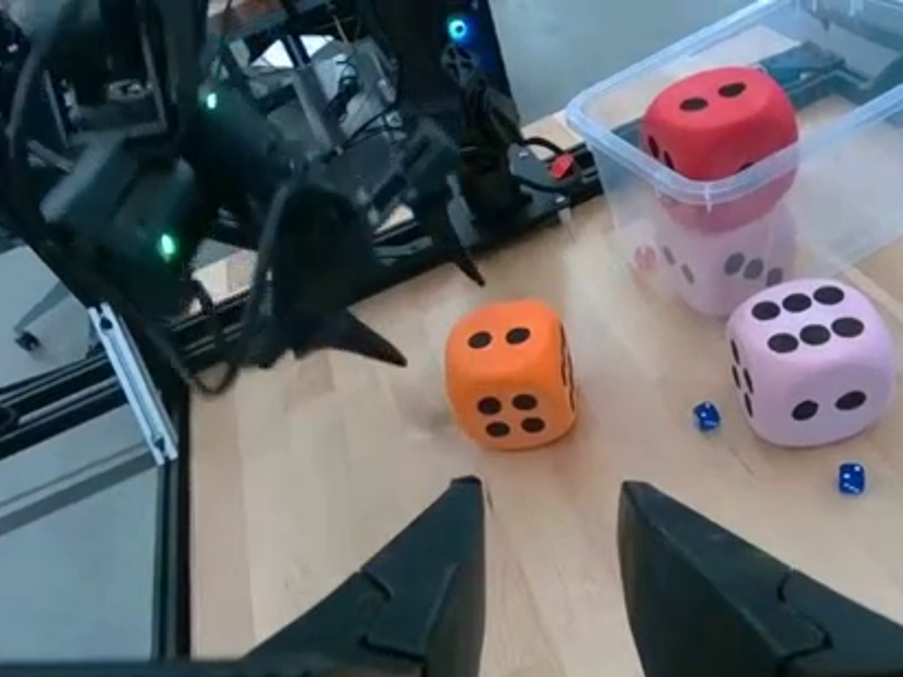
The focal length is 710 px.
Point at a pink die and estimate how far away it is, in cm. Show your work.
Pixel: (809, 338)
Edge pixels: (799, 282), (826, 444)
Size in pixels = √((826 - 799)² + (444 - 282)²) = 164 px
Physical size ≈ 10.4 cm
Depth = focal length × physical size / size in pixels = 710 × 10.4 / 164 = 45.0 cm
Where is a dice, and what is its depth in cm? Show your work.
Pixel: (511, 393)
Edge pixels: (499, 303), (519, 448)
Size in pixels = √((519 - 499)² + (448 - 303)²) = 146 px
Physical size ≈ 10.5 cm
Depth = focal length × physical size / size in pixels = 710 × 10.5 / 146 = 51.1 cm
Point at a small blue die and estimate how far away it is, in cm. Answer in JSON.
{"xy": [853, 472], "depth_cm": 43.0}
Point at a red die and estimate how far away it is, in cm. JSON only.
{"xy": [722, 119], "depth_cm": 44.6}
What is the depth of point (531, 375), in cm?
46.2
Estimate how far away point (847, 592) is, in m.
0.395
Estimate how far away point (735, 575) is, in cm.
7.4
